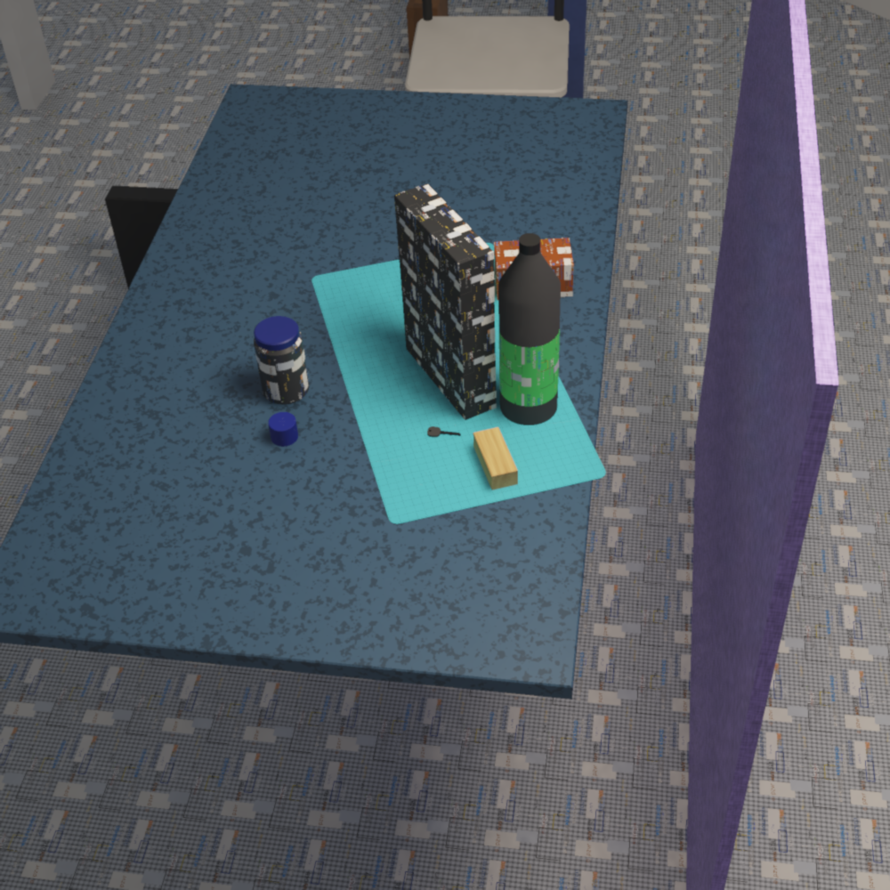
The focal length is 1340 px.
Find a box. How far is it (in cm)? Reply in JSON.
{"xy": [448, 299], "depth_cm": 190.9}
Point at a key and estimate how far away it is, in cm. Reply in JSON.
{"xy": [437, 432], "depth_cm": 201.3}
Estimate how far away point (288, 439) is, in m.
2.001
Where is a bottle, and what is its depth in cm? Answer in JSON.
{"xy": [529, 335], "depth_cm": 189.6}
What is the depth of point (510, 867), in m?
2.512
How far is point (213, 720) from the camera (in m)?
2.768
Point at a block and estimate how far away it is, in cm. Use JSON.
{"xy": [495, 458], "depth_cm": 193.0}
